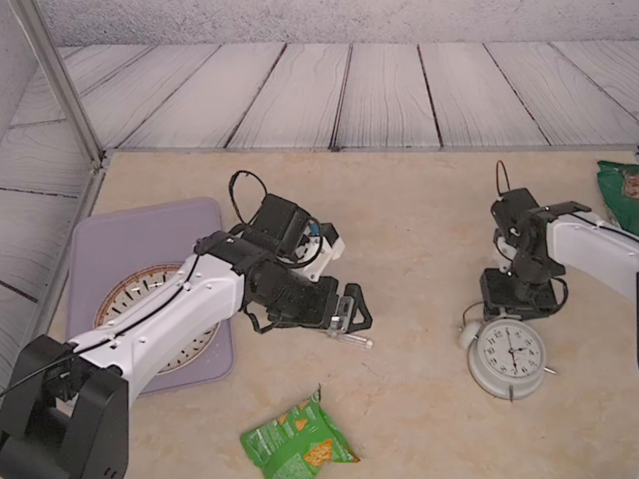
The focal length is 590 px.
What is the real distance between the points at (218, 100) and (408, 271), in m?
0.508
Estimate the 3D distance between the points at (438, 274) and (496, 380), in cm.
22.3
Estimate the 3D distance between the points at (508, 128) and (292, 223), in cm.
68.3
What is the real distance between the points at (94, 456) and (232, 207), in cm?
36.9
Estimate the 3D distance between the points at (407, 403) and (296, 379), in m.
0.174
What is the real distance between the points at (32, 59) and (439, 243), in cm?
80.6
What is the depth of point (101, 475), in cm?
45.6
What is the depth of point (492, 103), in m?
1.183
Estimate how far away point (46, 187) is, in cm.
107.7
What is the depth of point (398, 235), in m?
1.102
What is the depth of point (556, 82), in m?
1.146
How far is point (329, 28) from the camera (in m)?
1.057
